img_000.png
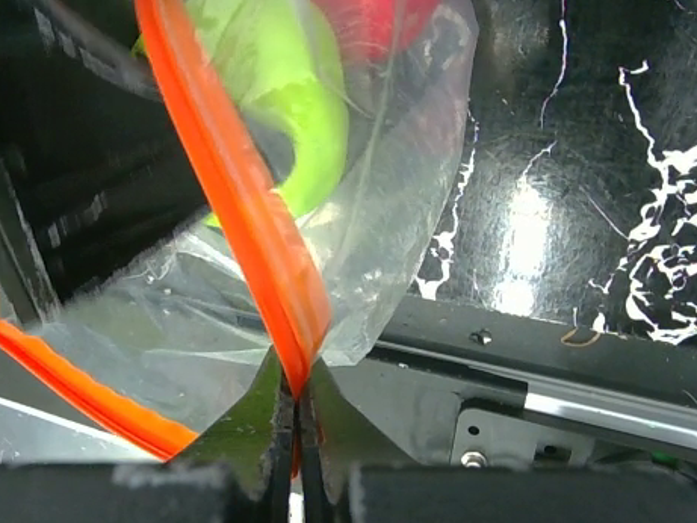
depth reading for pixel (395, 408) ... 35 centimeters.
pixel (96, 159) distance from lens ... 14 centimeters.
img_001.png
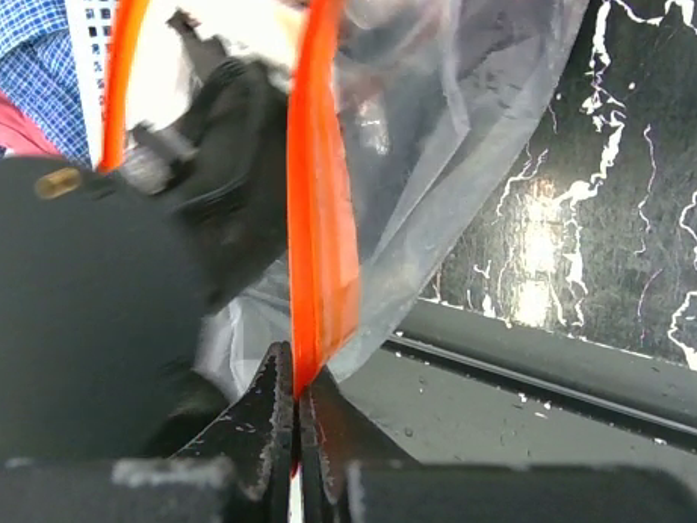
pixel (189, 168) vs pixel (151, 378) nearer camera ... Pixel (151, 378).
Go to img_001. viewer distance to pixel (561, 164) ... 30 centimeters.
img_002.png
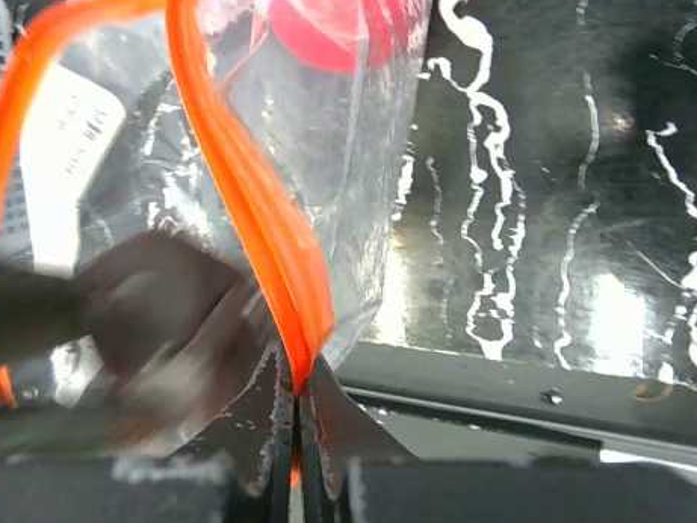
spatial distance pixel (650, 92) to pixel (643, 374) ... 14 centimeters.
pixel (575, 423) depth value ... 34 centimeters.
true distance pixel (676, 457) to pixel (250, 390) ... 28 centimeters.
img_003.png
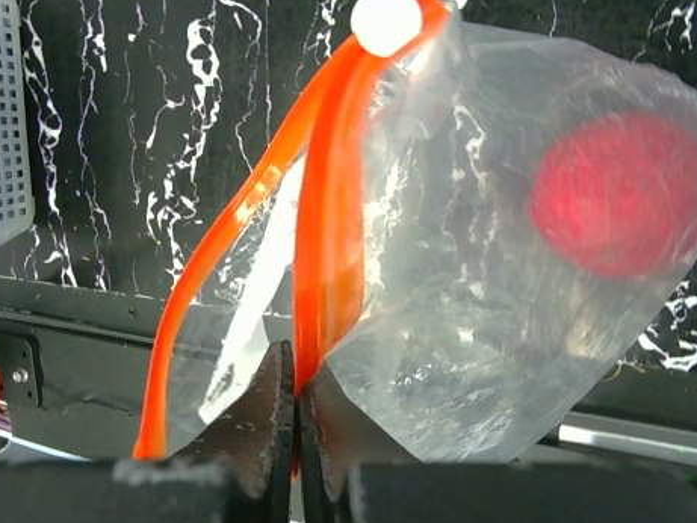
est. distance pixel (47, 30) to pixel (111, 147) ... 11 centimeters.
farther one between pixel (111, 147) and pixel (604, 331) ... Pixel (111, 147).
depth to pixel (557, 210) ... 32 centimeters.
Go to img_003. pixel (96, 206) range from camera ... 47 centimeters.
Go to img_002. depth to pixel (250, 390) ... 11 centimeters.
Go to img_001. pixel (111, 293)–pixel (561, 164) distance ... 25 centimeters.
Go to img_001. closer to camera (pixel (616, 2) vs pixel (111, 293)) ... Pixel (111, 293).
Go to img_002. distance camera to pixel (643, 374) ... 31 centimeters.
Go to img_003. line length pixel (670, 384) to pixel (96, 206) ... 42 centimeters.
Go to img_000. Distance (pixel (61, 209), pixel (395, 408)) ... 25 centimeters.
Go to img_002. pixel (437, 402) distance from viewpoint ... 36 centimeters.
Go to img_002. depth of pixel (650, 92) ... 28 centimeters.
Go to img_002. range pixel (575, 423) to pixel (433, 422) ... 8 centimeters.
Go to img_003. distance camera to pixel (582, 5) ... 32 centimeters.
